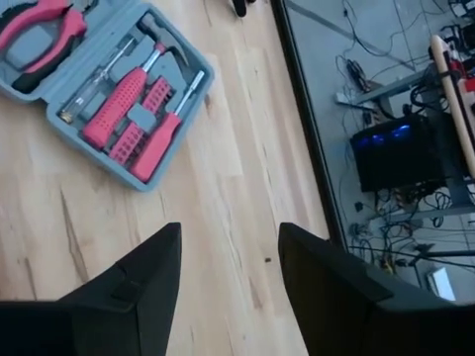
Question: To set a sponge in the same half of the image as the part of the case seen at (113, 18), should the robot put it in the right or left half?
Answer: left

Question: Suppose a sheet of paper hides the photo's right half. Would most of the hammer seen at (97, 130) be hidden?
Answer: no

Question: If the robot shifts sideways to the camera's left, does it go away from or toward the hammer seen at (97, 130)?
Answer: toward

